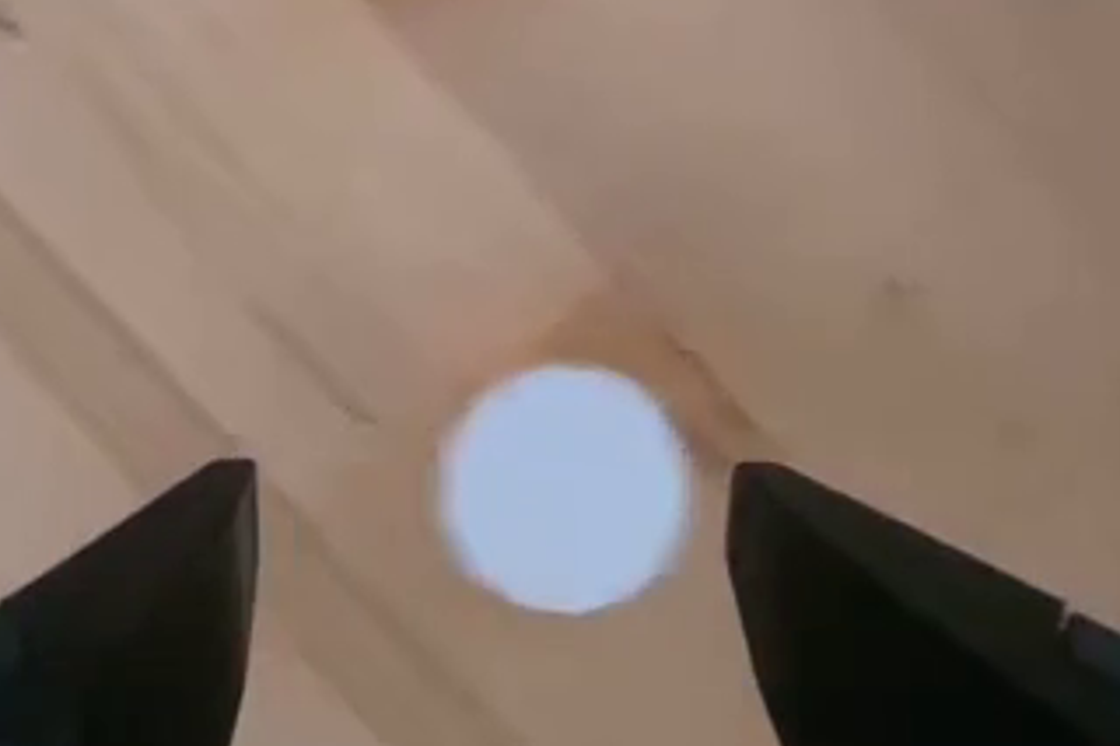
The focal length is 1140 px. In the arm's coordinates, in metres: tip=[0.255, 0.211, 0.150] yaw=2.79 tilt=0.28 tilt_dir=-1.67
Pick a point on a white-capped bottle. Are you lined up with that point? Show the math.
White-capped bottle: at (565, 492)
Going straight down, the gripper lands at: (498, 331)
Offset right in the picture ≈ 0.011 m
Offset up in the picture ≈ -0.022 m
Picture right, in the arm's axes = (cos(yaw), sin(yaw)) = (cos(2.79), sin(2.79)) = (-0.939, 0.344)
Picture up, in the arm's axes = (-sin(yaw), cos(yaw)) = (-0.344, -0.939)
Move = offset right × picture right + offset up × picture up = 0.011 × (-0.939, 0.344) + (-0.022) × (-0.344, -0.939) = (-0.003, 0.024) m
Goal = tip + move = (0.255, 0.211) + (-0.003, 0.024) = (0.252, 0.235) m
Distance to move = √((-0.003)² + 0.024²) = 0.024 m
Lined up (within 0.02 m)? 0.024 ≥ 0.02, so no
